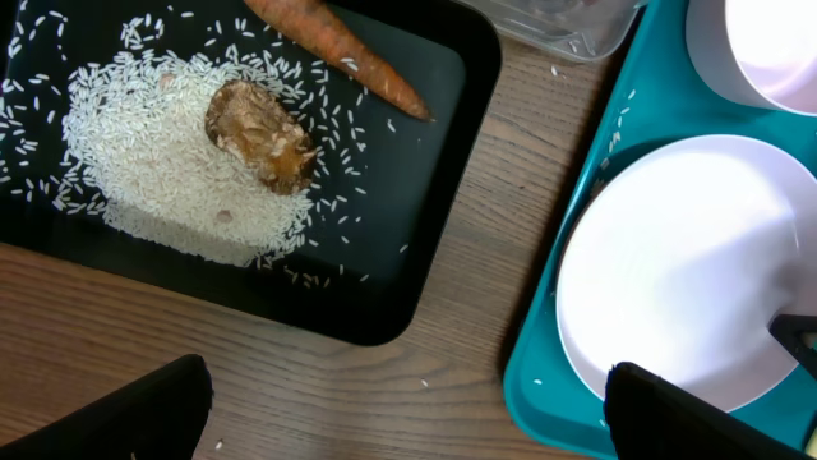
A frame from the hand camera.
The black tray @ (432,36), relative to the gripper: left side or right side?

right

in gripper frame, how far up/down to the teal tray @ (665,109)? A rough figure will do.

3 centimeters up

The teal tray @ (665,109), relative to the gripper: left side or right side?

right

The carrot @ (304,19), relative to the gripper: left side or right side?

left

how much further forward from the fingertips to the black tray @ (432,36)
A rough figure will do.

19 centimeters

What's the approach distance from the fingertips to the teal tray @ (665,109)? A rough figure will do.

20 centimeters

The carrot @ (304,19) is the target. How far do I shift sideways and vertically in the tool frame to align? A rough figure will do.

5 centimeters left, 8 centimeters up

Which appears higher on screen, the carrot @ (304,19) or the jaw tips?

the carrot @ (304,19)

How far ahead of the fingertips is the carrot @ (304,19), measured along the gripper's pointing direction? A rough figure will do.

17 centimeters

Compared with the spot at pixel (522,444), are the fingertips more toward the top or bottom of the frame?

top

